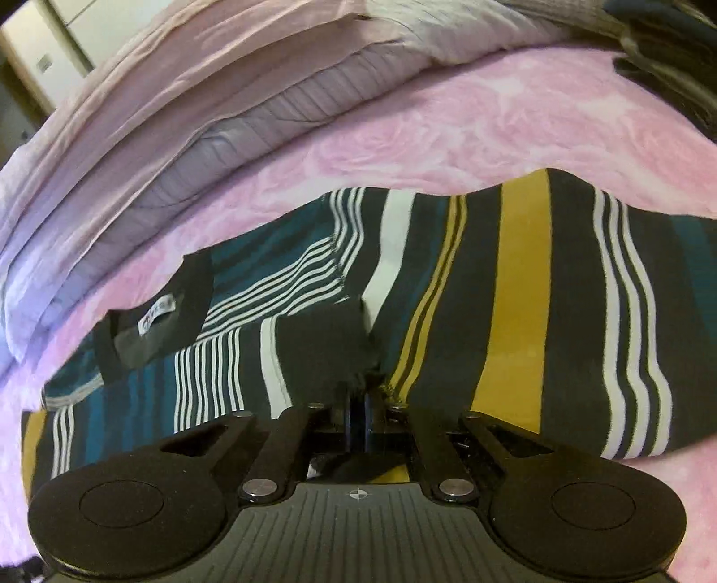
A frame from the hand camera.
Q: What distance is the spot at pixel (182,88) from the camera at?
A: 0.259 m.
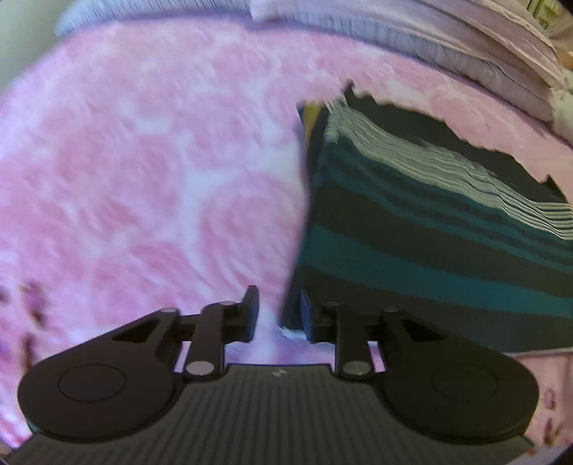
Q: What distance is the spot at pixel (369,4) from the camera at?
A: 0.350 m.
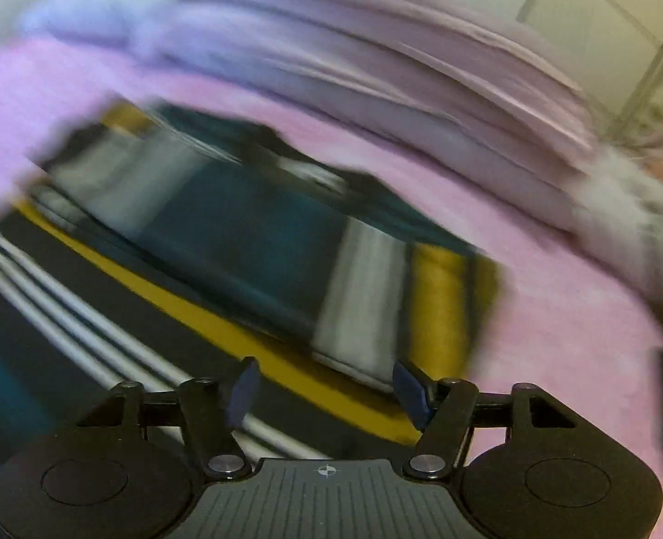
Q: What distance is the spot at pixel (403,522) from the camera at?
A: 0.041 m.
